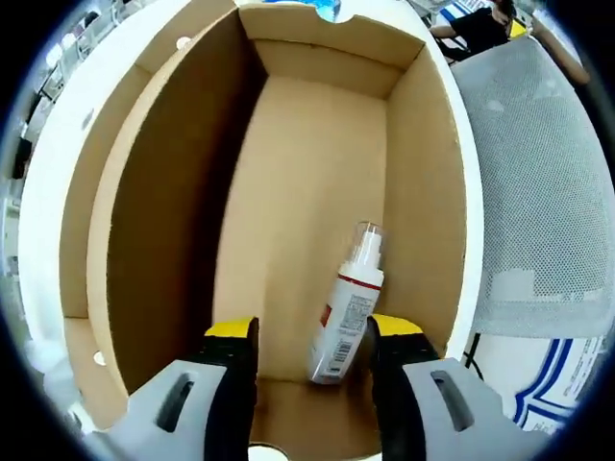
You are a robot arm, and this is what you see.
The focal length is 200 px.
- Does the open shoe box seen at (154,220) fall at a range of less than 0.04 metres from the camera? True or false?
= false
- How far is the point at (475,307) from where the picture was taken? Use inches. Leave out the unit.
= 6.9
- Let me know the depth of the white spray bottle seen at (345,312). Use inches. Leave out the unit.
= 4.8
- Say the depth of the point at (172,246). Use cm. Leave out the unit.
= 10.0
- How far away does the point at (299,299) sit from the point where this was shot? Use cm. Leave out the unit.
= 14.6
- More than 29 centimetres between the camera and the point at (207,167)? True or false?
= false
